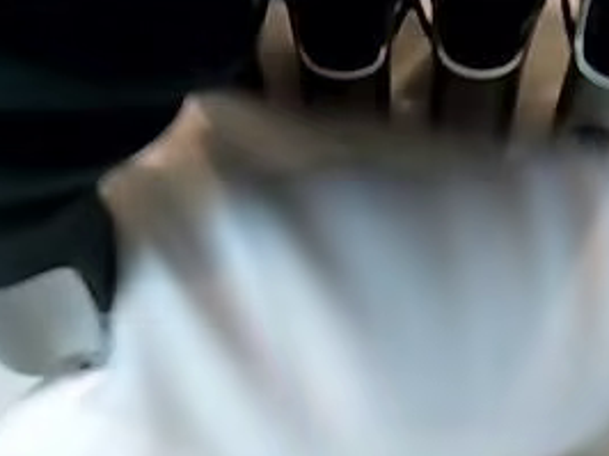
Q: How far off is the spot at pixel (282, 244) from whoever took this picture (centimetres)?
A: around 13.5 cm
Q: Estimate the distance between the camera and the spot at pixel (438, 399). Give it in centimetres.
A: around 14.3 cm
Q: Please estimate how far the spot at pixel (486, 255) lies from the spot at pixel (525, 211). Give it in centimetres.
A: around 1.6 cm
